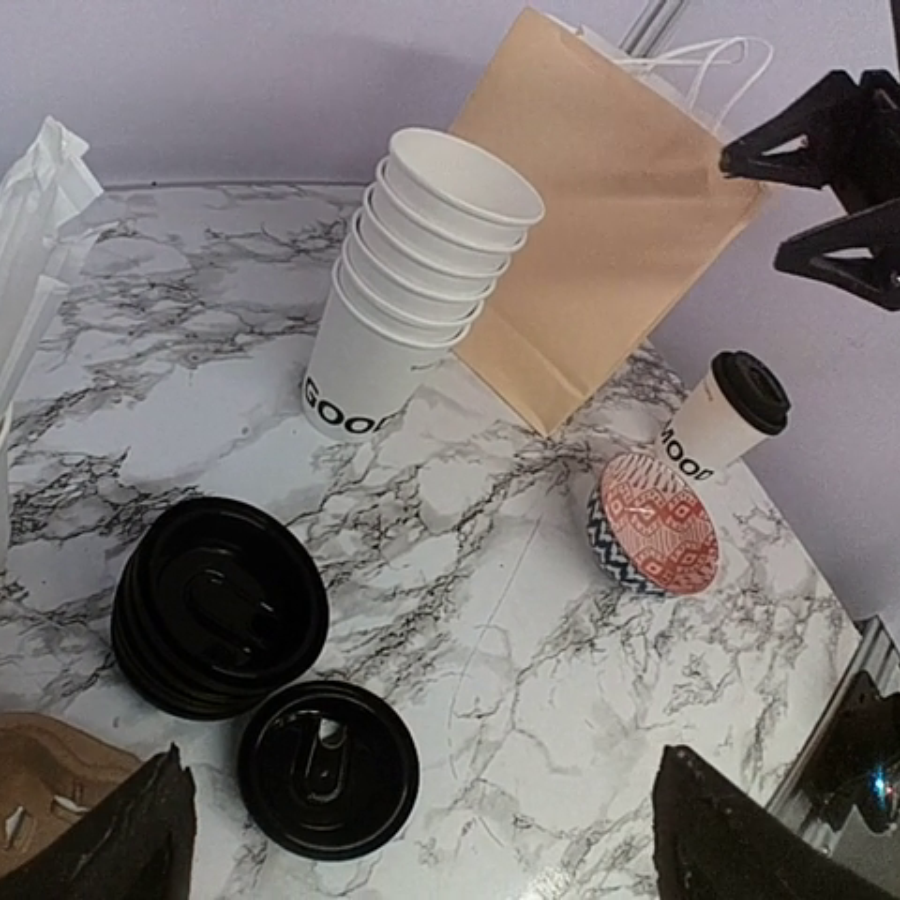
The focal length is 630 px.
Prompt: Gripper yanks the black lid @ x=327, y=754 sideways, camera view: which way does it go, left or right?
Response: right

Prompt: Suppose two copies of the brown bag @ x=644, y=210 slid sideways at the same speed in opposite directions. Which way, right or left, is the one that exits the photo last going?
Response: left

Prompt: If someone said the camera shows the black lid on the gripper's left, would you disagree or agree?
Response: agree

